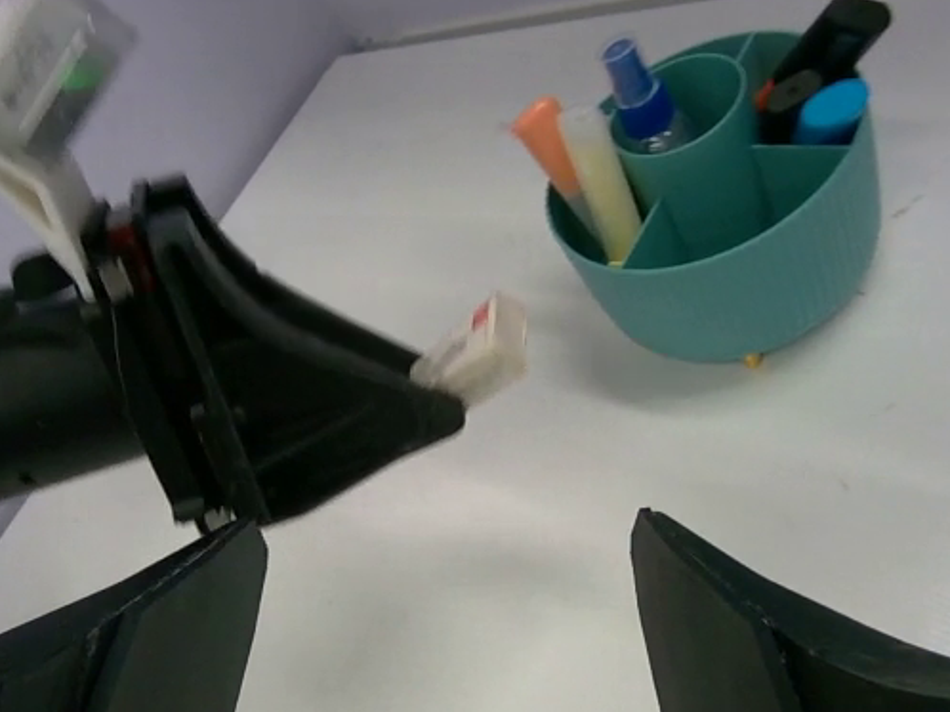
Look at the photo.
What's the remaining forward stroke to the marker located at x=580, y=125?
About 9.2 inches.

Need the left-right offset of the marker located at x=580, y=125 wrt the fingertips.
Roughly 2.1 inches to the right for the marker located at x=580, y=125.

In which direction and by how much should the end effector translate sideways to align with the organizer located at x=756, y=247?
Probably 4.7 inches to the right.

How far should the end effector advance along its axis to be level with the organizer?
Approximately 6.7 inches.

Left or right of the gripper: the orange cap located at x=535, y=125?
Should be right.

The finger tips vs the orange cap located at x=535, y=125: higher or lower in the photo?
The finger tips are lower in the photo.

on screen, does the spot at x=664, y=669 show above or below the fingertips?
In the image, the spot at x=664, y=669 is below the fingertips.

